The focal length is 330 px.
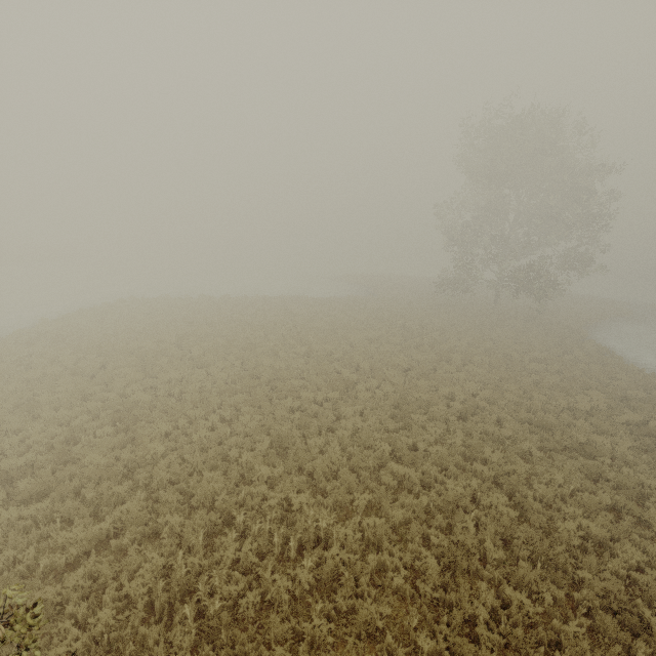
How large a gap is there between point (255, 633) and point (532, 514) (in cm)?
735

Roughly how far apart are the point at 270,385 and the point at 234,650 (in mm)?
10345

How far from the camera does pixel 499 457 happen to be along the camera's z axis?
453 inches

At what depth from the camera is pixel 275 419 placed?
12.3 metres

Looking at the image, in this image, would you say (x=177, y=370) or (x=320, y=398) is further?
(x=177, y=370)

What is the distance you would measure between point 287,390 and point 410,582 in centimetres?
881

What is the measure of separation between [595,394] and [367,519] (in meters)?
14.1

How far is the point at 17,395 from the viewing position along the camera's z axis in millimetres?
13086

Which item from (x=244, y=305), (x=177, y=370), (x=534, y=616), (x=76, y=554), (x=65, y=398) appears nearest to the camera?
(x=534, y=616)

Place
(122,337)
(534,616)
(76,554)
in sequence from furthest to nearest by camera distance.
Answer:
(122,337) → (76,554) → (534,616)

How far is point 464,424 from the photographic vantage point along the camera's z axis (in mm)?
13258

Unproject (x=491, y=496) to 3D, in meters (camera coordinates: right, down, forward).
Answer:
(4.67, 4.82, 9.37)

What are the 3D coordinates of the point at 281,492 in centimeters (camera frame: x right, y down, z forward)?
(-135, 475, 947)

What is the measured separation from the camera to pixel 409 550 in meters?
7.92

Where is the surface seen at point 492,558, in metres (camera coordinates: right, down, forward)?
(3.87, 5.42, 7.72)

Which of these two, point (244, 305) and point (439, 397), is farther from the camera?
point (244, 305)

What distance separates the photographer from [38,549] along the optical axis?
762cm

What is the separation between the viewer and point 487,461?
11133 millimetres

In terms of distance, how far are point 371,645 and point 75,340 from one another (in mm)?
20777

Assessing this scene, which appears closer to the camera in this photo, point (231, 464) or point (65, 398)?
point (231, 464)

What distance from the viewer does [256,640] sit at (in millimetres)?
6203
